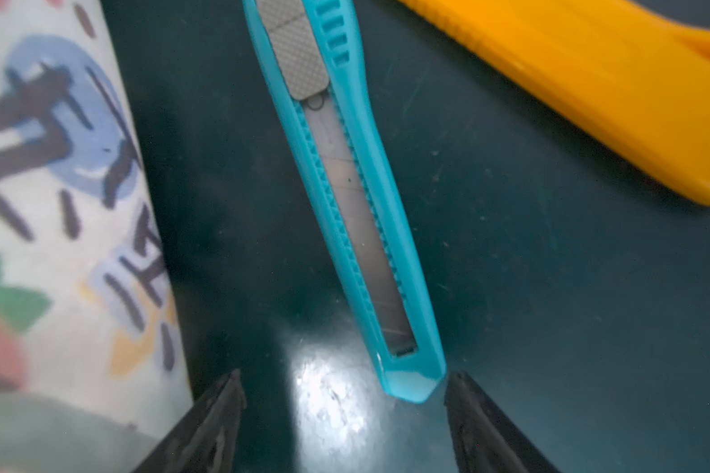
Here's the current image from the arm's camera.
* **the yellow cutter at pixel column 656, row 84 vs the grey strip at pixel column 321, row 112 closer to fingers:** The grey strip.
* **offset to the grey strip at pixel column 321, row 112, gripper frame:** Left by 5 mm / up by 74 mm / forward by 37 mm.
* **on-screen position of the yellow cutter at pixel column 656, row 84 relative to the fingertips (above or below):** Above.
